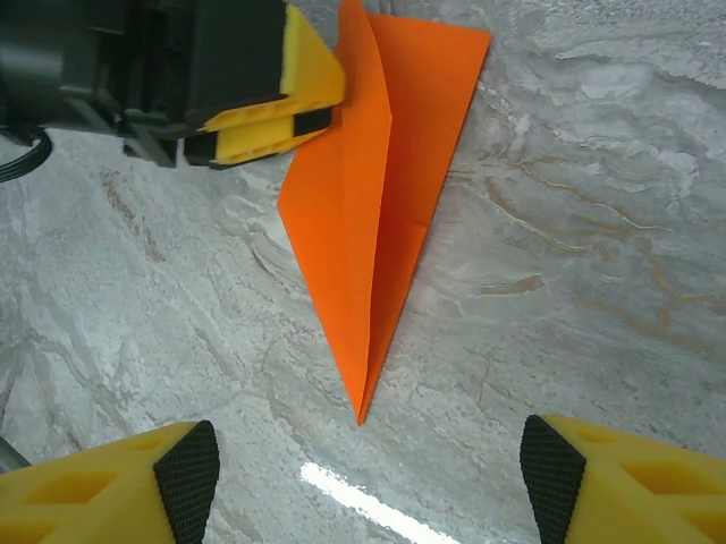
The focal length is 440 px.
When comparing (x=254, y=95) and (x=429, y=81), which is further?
(x=429, y=81)

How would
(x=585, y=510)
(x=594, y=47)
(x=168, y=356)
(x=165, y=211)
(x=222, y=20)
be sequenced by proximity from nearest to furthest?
1. (x=585, y=510)
2. (x=222, y=20)
3. (x=594, y=47)
4. (x=168, y=356)
5. (x=165, y=211)

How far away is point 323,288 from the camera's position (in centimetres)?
22.1

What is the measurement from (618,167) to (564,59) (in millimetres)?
56

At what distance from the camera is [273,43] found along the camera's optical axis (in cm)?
16.8

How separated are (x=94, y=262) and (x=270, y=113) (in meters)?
0.223

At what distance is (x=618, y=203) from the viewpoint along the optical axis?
0.167m

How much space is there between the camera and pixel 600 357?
0.159 meters

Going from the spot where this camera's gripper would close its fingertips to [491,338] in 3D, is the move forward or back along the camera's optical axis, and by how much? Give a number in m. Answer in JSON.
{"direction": "forward", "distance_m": 0.086}

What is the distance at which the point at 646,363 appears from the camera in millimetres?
152

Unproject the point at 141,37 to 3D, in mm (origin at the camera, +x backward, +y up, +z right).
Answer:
(-160, 86, -81)

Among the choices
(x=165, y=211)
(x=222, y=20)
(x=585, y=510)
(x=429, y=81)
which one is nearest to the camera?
(x=585, y=510)

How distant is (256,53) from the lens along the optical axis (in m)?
0.166

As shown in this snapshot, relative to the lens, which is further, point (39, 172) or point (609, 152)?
point (39, 172)

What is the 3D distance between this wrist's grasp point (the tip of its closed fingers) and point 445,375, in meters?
0.098

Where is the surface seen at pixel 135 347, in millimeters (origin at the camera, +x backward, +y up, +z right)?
(-286, -49, -149)

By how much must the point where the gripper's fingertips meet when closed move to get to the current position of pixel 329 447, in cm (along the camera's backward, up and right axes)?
(-11.0, -4.5, -1.7)

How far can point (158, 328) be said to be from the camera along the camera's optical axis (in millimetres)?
279

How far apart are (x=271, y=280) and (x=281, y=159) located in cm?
7.2

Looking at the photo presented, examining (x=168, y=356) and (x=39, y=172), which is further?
(x=39, y=172)

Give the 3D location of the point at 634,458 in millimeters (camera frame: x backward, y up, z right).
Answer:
(-70, -30, 43)

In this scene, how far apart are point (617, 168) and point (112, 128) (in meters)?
0.199

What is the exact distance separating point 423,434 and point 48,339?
31.1 centimetres

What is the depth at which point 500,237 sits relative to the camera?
18.6cm

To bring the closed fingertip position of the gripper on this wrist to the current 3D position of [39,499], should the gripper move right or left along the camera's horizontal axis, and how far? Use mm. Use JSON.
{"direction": "left", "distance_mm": 49}

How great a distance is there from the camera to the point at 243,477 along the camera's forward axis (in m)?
0.223

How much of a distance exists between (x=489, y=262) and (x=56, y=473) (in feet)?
0.521
